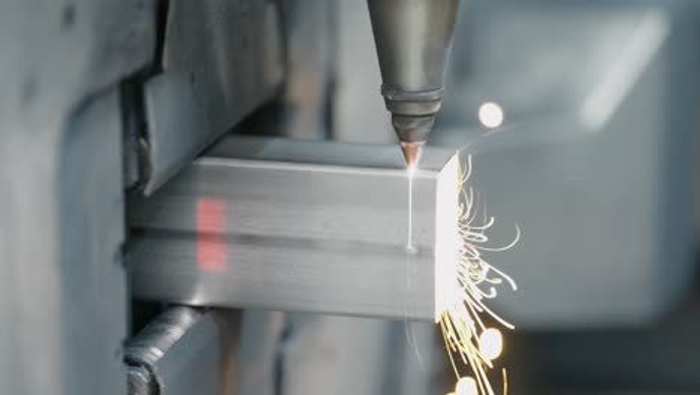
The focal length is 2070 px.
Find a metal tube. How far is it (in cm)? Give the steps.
Location: (293, 231)
Endpoints: (135, 234), (434, 228)
Span in the image = sqrt((434 - 135)^2 + (234 - 228)^2) = 299 px
Physical span ≈ 20.0 cm
Depth = focal length * physical span / span in the image = 2070 * 20.0 / 299 = 138.5 cm
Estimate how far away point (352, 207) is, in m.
1.37
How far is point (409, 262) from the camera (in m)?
1.38
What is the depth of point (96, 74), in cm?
119.6
